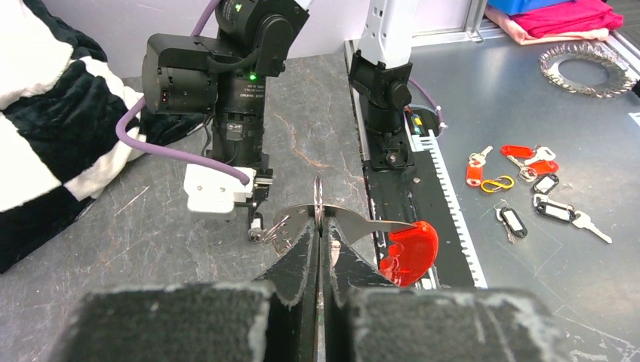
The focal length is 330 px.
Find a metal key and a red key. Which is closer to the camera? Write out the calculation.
Metal key: at (583, 222), depth ≈ 44.2 cm
Red key: at (407, 263), depth ≈ 18.1 cm
Depths: 18.1 < 44.2
Answer: red key
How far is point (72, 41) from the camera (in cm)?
53.6
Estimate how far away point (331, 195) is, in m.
0.514
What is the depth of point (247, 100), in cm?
33.6
